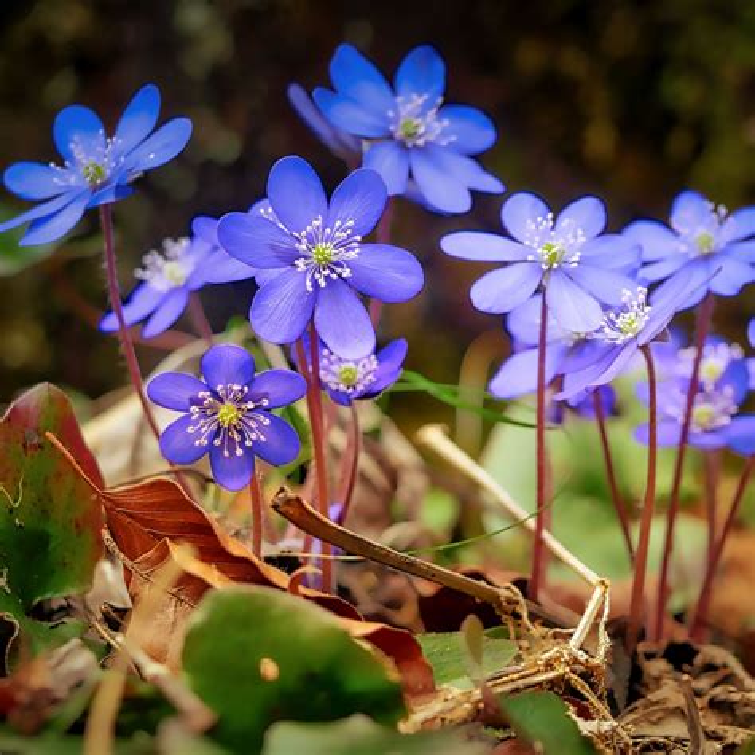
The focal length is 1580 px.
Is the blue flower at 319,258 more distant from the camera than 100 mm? Yes.
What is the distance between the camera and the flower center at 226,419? ~225 mm.
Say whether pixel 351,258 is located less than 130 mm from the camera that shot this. No.
